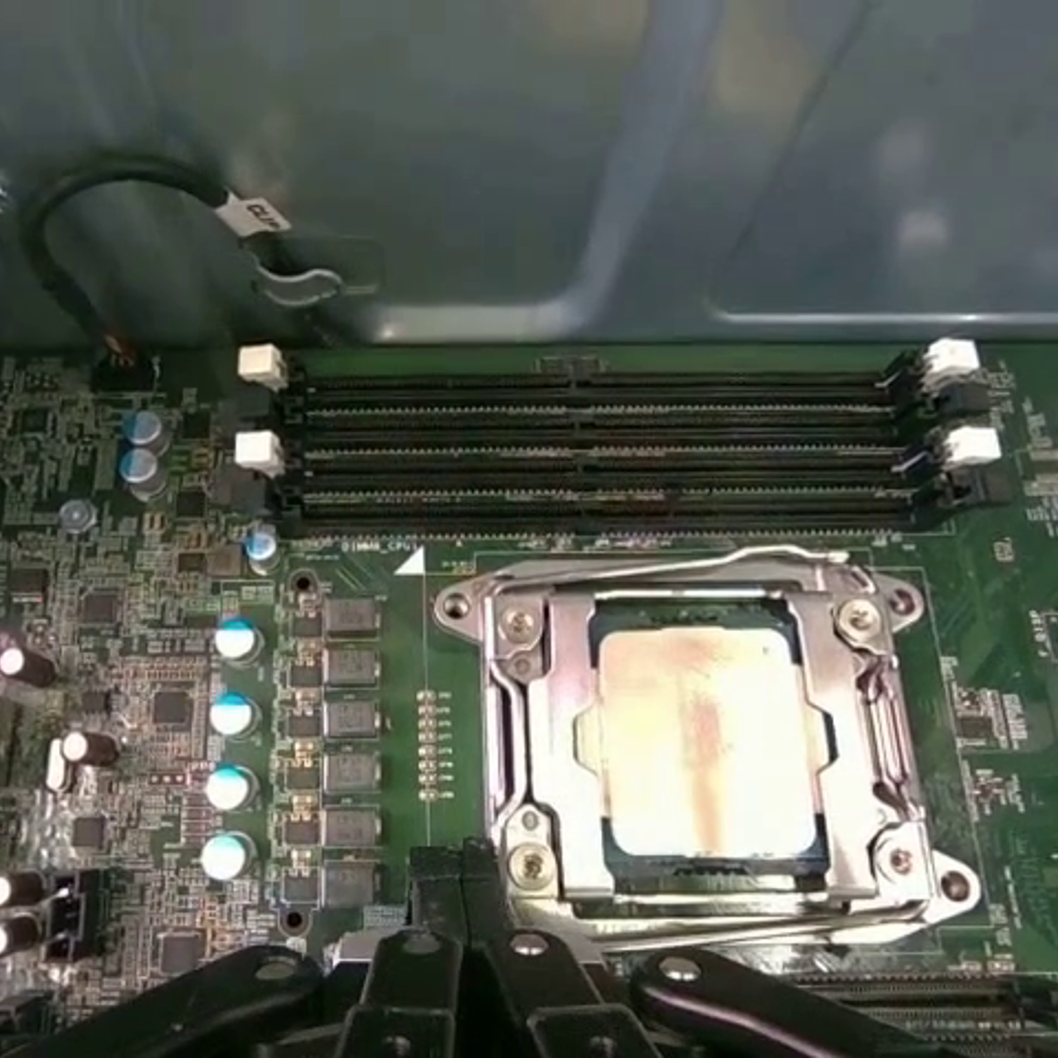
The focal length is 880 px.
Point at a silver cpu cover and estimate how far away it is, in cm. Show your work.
Position in the image: (702, 754)
Opposite edges: (486, 766), (909, 739)
Apparent size = √((909 - 486)² + (766 - 739)²) = 424 px
True size ≈ 8.3 cm
Depth = focal length × true size / apparent size = 880 × 8.3 / 424 = 17.2 cm
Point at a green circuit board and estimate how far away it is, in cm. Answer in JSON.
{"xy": [1010, 660], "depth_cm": 18.0}
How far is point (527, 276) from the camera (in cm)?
18.7
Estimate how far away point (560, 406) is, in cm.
19.7
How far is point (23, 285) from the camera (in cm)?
17.3
